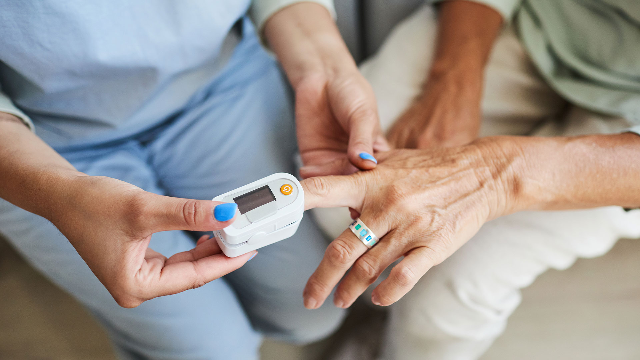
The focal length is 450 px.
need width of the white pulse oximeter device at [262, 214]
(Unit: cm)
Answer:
Approximately 4.0 centimeters
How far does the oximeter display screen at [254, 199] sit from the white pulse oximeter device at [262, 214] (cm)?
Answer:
Approximately 1.1 centimeters
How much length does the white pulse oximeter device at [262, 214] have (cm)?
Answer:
Approximately 6.1 centimeters
